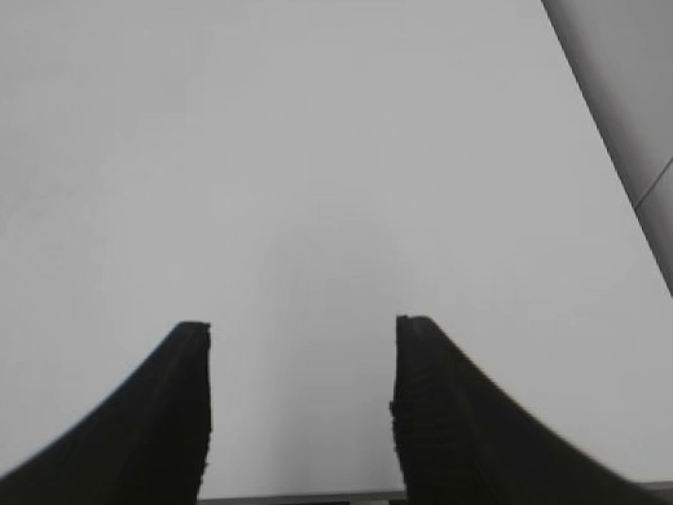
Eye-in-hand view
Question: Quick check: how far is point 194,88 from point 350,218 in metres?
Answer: The segment joining point 194,88 and point 350,218 has a length of 0.169 m.

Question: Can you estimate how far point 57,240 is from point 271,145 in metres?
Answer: Point 271,145 and point 57,240 sit about 0.162 m from each other.

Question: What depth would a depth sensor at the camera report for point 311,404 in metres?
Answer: The range from the camera to point 311,404 is 0.361 m.

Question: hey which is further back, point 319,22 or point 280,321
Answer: As for point 319,22 and point 280,321, the farther away is point 319,22.

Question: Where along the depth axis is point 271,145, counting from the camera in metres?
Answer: The range from the camera to point 271,145 is 0.467 m.

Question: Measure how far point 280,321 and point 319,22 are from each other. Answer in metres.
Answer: Measured point to point, point 280,321 and point 319,22 are 0.298 m apart.

